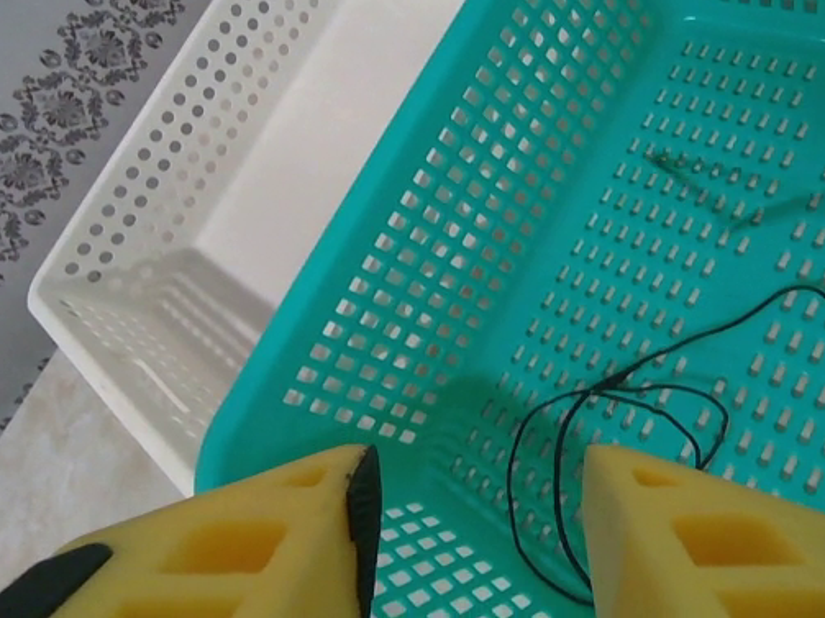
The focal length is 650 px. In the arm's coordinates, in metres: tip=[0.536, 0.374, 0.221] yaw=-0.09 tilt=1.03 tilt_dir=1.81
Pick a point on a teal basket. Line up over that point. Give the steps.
Teal basket: at (711, 90)
Where the gripper would land: (720, 540)
Error right in the image ≈ 0.033 m
Error up in the image ≈ 0.201 m
Image right, in the arm's axes = (cos(yaw), sin(yaw)) = (cos(-0.09), sin(-0.09)) = (0.996, -0.090)
Image up, in the arm's axes = (-sin(yaw), cos(yaw)) = (0.090, 0.996)
Move = error right * image right + error up * image up = 0.033 * (0.996, -0.090) + 0.201 * (0.090, 0.996) = (0.051, 0.197) m
New position = tip + move = (0.536, 0.374) + (0.051, 0.197) = (0.587, 0.571) m
Distance to move = sqrt(0.051^2 + 0.197^2) = 0.203 m
Lined up before moving (within 0.02 m)? 0.203 >= 0.02, so no
